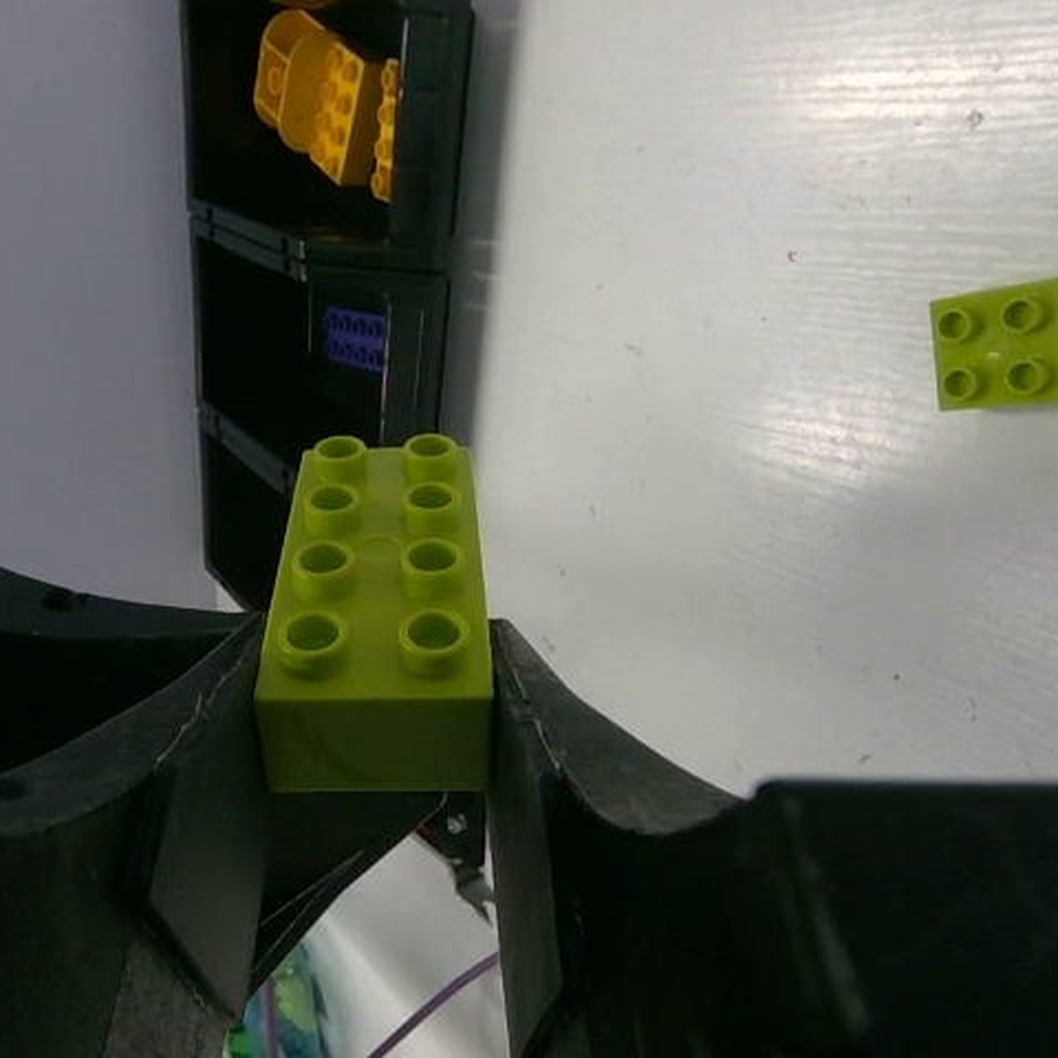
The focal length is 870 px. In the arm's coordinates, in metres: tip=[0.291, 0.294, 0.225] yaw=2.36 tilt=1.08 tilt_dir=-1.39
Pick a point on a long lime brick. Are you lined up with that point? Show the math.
Long lime brick: at (373, 578)
Spot straight below the gripper: (986, 457)
Error right in the picture ≈ 0.006 m (as if seen from straight overhead; perspective puts the point's pixel left of the landing spot)
Error up in the picture ≈ 0.013 m (as if seen from straight overhead; perspective puts the point's pixel below the landing spot)
Picture right, in the arm's axes = (cos(yaw), sin(yaw)) = (cos(2.36), sin(2.36)) = (-0.710, 0.704)
Picture up, in the arm's axes = (-sin(yaw), cos(yaw)) = (-0.704, -0.710)
Move = error right × picture right + error up × picture up = 0.006 × (-0.710, 0.704) + 0.013 × (-0.704, -0.710) = (-0.013, -0.005) m
Target = tip + move = (0.291, 0.294) + (-0.013, -0.005) = (0.278, 0.289) m
Distance to move = √((-0.013)² + (-0.005)²) = 0.014 m
Lined up (within 0.02 m)? 0.014 < 0.02, so yes
